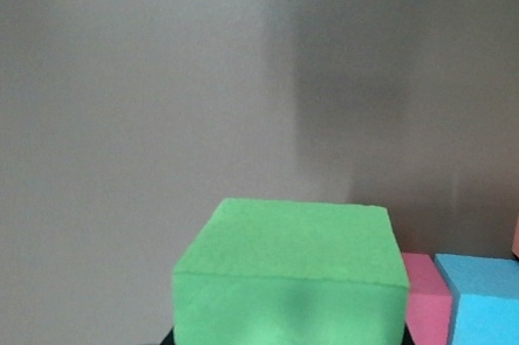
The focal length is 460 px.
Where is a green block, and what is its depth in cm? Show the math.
Position in the image: (292, 289)
Edges: (175, 319), (403, 319)
Span in the image = 403 - 175 = 228 px
Physical span ≈ 5.8 cm
Depth = focal length * physical span / span in the image = 460 * 5.8 / 228 = 11.7 cm
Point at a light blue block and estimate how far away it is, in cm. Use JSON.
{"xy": [509, 323], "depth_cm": 22.5}
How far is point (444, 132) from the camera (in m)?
0.267
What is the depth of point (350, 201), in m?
0.275
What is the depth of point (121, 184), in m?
0.276
